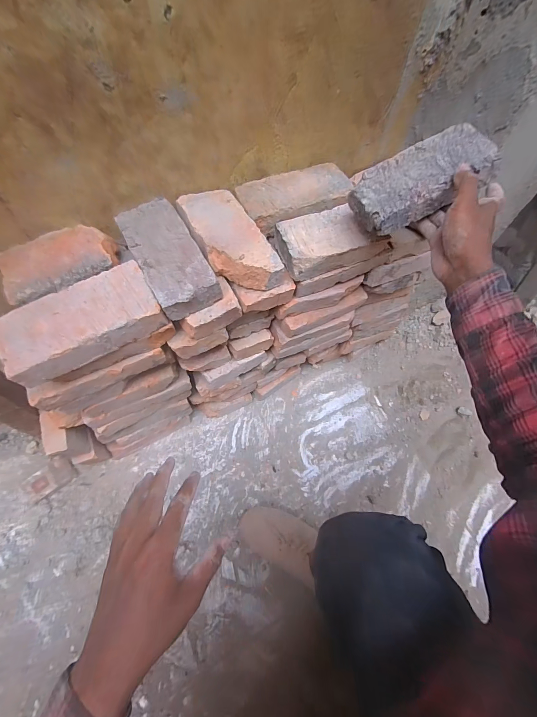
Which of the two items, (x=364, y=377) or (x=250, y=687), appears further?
(x=364, y=377)

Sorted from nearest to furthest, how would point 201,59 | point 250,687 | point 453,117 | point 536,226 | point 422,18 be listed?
point 201,59 < point 422,18 < point 453,117 < point 250,687 < point 536,226

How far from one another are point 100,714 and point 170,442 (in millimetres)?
561

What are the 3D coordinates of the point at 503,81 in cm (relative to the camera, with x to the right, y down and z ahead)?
(33.9, -40.0, 45.3)

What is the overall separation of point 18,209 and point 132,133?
176 mm

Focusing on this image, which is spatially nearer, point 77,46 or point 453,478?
point 77,46

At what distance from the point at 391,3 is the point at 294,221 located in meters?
0.29

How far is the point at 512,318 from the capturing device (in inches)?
12.83

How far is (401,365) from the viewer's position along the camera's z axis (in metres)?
0.90

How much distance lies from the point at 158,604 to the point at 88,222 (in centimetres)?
47.2

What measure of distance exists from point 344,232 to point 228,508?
60.2 centimetres

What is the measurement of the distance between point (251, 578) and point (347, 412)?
43.2 cm

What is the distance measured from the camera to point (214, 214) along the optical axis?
46.6 cm

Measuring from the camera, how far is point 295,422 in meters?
0.80

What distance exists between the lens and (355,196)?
411mm

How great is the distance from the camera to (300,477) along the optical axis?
753mm

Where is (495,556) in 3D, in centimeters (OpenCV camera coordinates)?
(17.2, 15.0, 23.8)

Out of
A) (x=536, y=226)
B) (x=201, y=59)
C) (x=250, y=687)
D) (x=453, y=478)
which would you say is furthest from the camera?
(x=536, y=226)

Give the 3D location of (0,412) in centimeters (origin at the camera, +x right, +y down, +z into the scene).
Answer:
(-44.4, 8.9, 51.9)

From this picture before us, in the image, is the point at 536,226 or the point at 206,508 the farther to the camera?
the point at 536,226

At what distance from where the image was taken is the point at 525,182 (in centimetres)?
63.4

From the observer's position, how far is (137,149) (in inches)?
16.08

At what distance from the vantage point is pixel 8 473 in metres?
0.71
